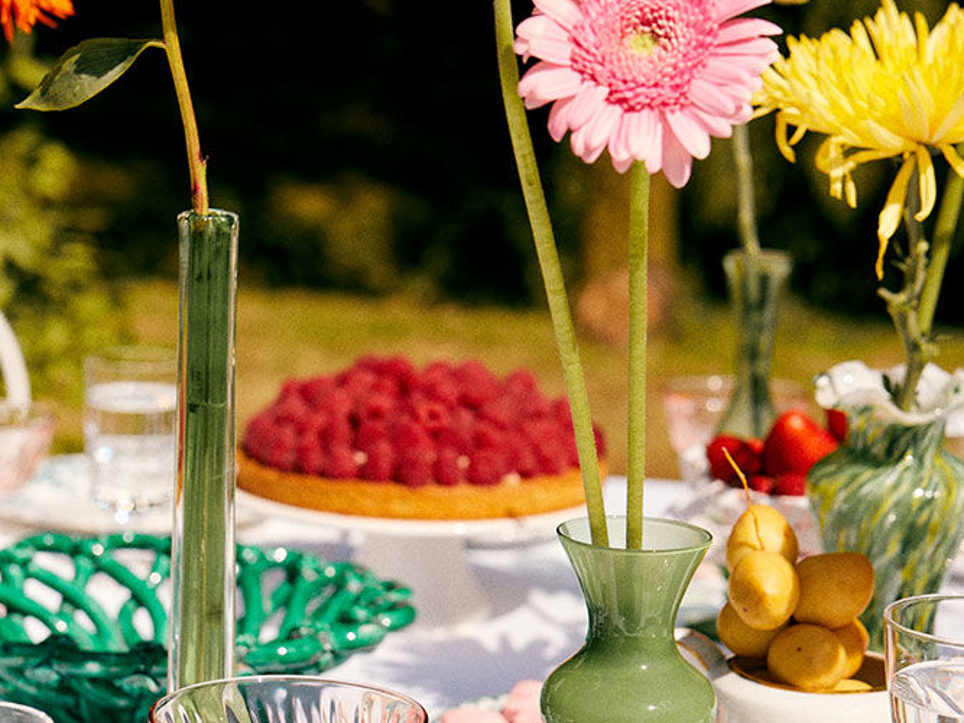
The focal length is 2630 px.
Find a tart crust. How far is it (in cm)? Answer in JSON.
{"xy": [412, 498], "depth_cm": 158.1}
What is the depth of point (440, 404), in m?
1.625
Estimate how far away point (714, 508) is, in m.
1.489
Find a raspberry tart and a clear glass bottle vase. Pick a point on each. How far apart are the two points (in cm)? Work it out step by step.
Raspberry tart: at (415, 443), depth ≈ 158.9 cm
Clear glass bottle vase: at (195, 615), depth ≈ 109.2 cm
Offset across the image ≈ 10.1 cm
Depth offset = 158.9 - 109.2 = 49.7 cm
Total distance = sqrt(offset across the image^2 + depth offset^2) = sqrt(10.1^2 + 49.7^2) = 50.7 cm
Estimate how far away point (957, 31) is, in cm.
117.2
